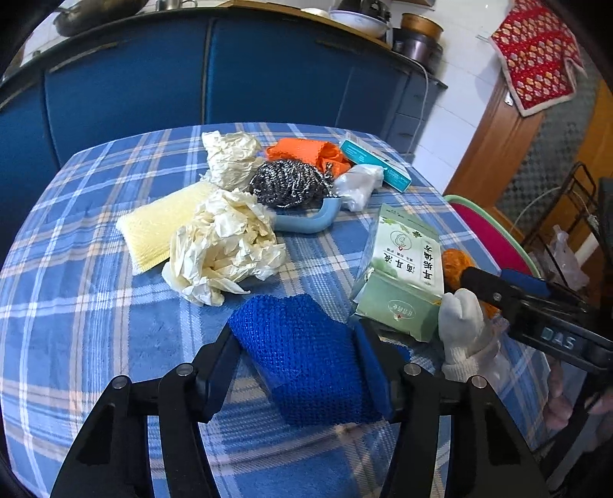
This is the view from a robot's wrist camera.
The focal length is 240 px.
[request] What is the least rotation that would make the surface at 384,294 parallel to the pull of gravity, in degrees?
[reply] Roughly 63 degrees
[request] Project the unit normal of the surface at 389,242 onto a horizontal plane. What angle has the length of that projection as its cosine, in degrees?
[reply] Roughly 86 degrees
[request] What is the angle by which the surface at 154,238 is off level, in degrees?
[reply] Roughly 22 degrees
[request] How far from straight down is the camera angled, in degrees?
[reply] Roughly 44 degrees
